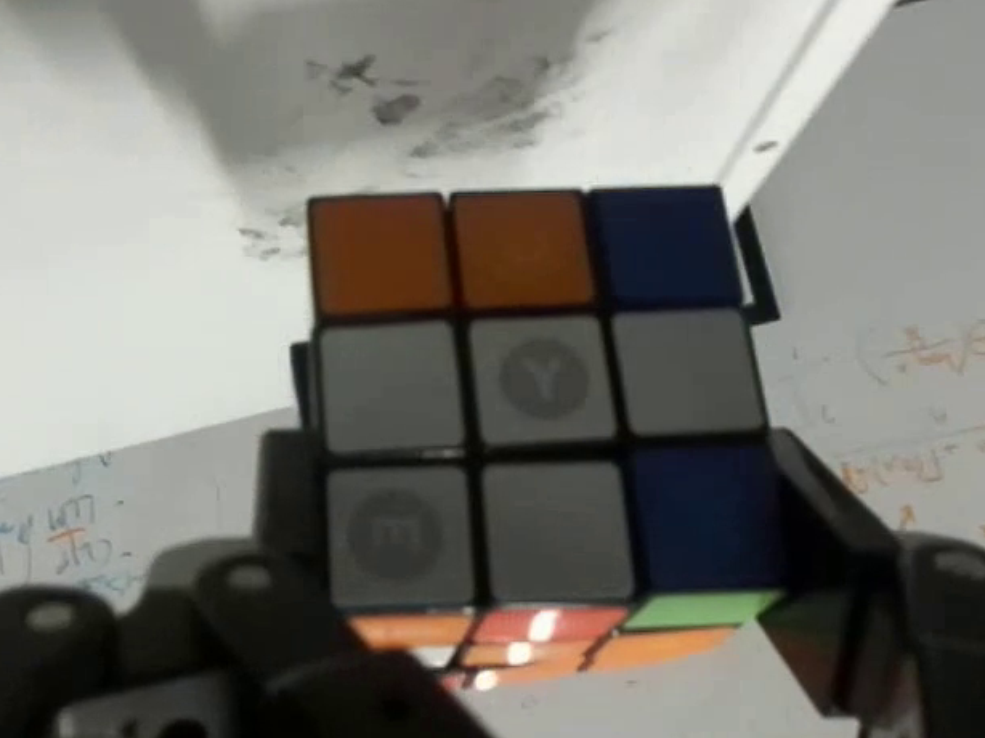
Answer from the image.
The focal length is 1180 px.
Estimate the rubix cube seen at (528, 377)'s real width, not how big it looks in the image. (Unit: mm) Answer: 58 millimeters
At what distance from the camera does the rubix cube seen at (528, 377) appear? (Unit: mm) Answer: 153 millimeters
